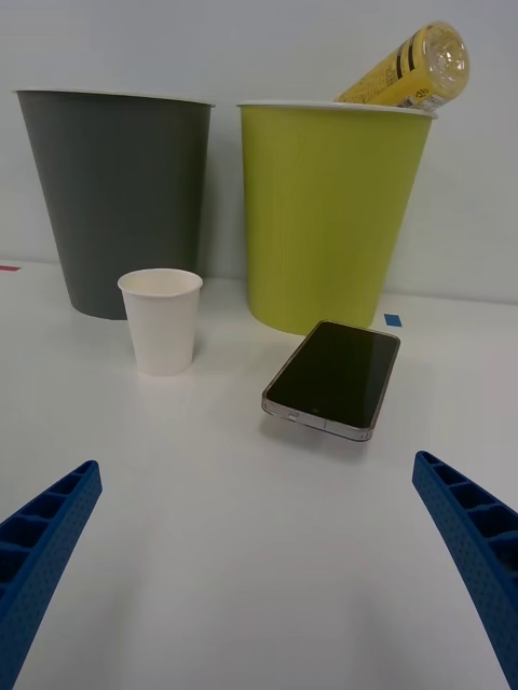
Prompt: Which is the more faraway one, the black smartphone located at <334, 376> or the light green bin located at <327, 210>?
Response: The light green bin.

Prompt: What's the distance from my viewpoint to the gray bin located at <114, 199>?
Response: 16.3 in.

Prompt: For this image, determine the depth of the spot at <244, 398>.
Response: 14.4 in.

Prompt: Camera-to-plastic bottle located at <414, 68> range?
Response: 13.8 in.

